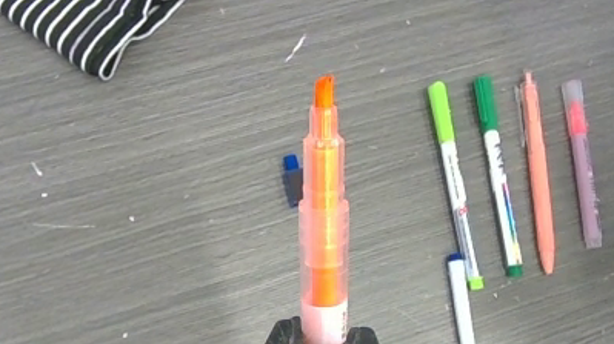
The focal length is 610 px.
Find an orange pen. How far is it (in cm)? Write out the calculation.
Location: (528, 95)
Opposite edges: (525, 73), (551, 272)
Span in pixels = √((551 - 525)² + (272 - 73)²) = 201 px
True span ≈ 14.2 cm
Depth = focal length × true span / span in pixels = 610 × 14.2 / 201 = 43.1 cm
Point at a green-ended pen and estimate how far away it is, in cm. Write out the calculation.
Location: (483, 85)
Opposite edges: (481, 77), (515, 276)
Span in pixels = √((515 - 481)² + (276 - 77)²) = 202 px
True span ≈ 13.8 cm
Depth = focal length × true span / span in pixels = 610 × 13.8 / 202 = 41.7 cm
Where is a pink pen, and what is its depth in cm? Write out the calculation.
Location: (573, 91)
Opposite edges: (571, 80), (593, 248)
Span in pixels = √((593 - 571)² + (248 - 80)²) = 169 px
True span ≈ 12.0 cm
Depth = focal length × true span / span in pixels = 610 × 12.0 / 169 = 43.3 cm
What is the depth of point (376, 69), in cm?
41.5
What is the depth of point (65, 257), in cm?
36.9
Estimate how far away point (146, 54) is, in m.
0.396
